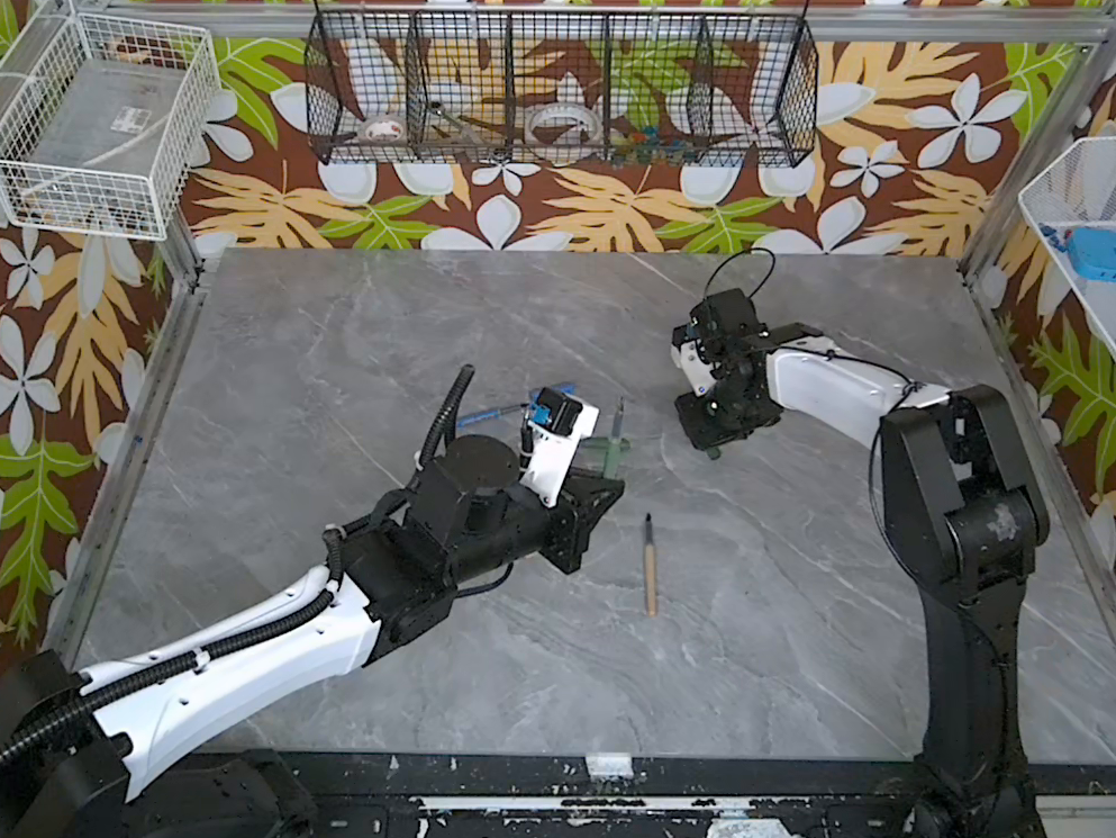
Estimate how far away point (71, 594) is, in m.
0.964
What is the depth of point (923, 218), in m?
1.206
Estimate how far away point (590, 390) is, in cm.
108.4
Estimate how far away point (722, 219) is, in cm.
121.0
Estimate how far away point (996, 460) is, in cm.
58.5
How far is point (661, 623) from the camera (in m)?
0.891
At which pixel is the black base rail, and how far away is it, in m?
(397, 825), 0.772 m
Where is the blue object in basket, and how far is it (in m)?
(1101, 254), 0.872 m
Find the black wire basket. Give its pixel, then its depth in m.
(418, 71), 0.986 m
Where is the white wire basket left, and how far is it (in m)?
(96, 124), 0.874 m
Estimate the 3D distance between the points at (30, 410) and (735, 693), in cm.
80.8
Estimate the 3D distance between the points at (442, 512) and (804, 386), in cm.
34.3
